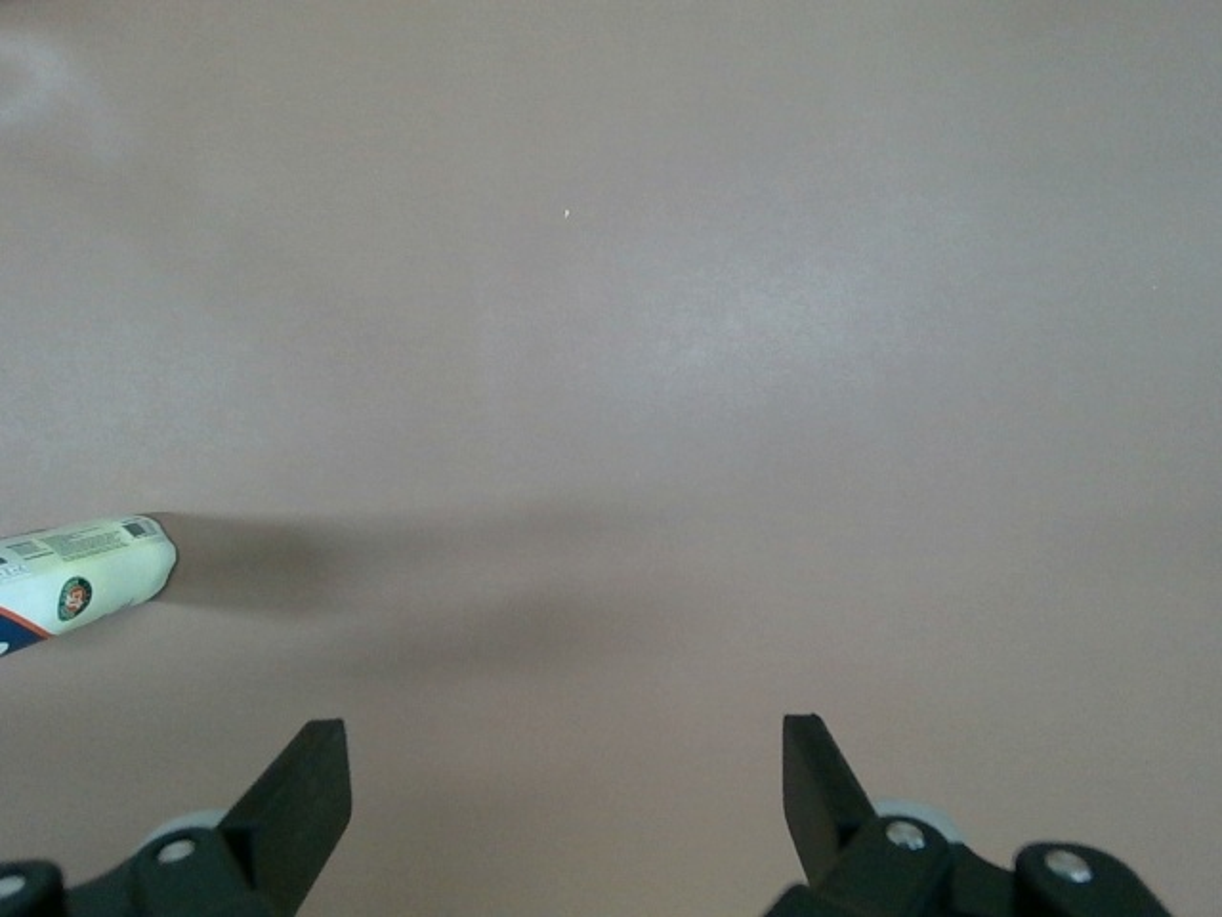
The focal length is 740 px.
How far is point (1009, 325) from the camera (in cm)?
56.6
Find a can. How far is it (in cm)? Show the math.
Location: (69, 574)
Edge pixels: (73, 525), (92, 621)
Size in pixels = √((92 − 73)² + (621 − 525)²) = 98 px
True size ≈ 6.8 cm
Distance = focal length × true size ÷ size in pixels = 740 × 6.8 ÷ 98 = 51.3 cm
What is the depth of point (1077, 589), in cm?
58.0
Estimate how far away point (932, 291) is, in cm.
56.6
